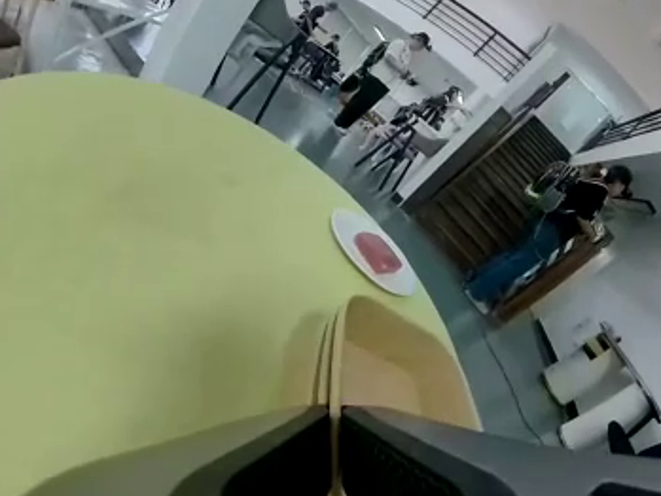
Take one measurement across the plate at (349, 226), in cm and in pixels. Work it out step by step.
Real size ~ 15.1 cm
Edge pixels: (334, 211), (411, 294)
Size in pixels = sqrt((411 - 334)**2 + (294 - 211)**2) = 113 px
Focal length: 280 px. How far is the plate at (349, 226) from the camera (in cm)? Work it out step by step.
Depth = focal length * real size / size in pixels = 280 * 15.1 / 113 = 37.4 cm
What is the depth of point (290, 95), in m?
3.109
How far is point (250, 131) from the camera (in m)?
0.391
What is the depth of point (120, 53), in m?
1.294
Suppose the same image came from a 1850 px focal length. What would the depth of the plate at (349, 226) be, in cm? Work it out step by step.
Depth = focal length * real size / size in pixels = 1850 * 15.1 / 113 = 247.2 cm
